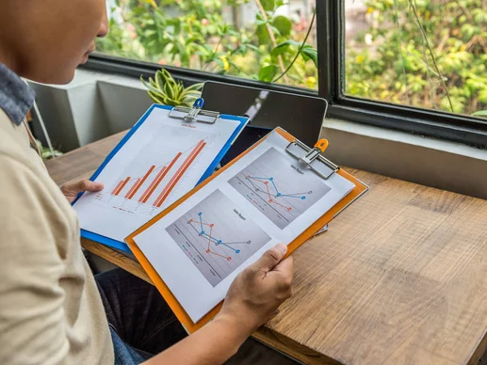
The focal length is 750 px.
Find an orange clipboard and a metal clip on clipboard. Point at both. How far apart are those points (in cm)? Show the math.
Orange clipboard: at (291, 247), depth: about 98.2 cm
Metal clip on clipboard: at (194, 113), depth: about 121.7 cm
Difference across the image: about 25.1 cm
Depth difference = 121.7 - 98.2 = 23.5 cm
Distance = sqrt(difference across the image^2 + depth difference^2) = sqrt(25.1^2 + 23.5^2) = 34.4 cm
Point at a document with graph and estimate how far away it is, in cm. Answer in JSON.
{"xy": [239, 221], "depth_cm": 102.5}
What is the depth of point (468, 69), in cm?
137.6
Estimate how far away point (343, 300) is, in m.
0.973
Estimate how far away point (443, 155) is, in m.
1.240
